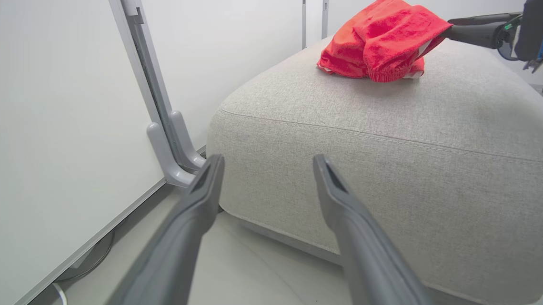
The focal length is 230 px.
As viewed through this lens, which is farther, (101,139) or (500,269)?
(101,139)

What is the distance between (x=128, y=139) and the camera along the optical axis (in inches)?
21.92

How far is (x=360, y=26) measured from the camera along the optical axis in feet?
1.092

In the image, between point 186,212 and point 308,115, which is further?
point 308,115

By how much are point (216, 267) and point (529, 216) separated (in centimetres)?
53.1

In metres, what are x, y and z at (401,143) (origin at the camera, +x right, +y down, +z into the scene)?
(0.160, -0.011, 0.280)

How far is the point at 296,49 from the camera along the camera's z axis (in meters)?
1.353

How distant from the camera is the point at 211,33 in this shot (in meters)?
0.727

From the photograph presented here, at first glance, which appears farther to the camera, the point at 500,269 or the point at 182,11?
the point at 182,11

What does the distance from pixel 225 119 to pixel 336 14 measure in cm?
124.6

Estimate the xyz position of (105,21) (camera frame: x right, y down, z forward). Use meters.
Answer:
(-0.339, -0.268, 0.456)

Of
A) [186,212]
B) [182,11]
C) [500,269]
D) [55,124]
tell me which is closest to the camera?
[186,212]

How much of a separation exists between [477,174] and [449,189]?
0.107ft

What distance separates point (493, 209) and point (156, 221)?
0.708m

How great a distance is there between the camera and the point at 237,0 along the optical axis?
800 mm

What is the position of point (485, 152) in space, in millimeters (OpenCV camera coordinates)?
(238, 1, 246)

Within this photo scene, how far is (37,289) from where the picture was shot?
437 mm

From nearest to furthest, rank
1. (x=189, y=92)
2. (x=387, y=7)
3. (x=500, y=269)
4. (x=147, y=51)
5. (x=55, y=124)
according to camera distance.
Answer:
(x=500, y=269), (x=387, y=7), (x=55, y=124), (x=147, y=51), (x=189, y=92)

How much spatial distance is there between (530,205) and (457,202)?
0.223 feet

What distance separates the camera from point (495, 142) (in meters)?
0.246

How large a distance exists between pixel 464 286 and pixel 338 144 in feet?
0.858

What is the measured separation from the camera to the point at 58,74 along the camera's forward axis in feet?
1.337

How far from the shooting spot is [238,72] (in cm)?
90.1
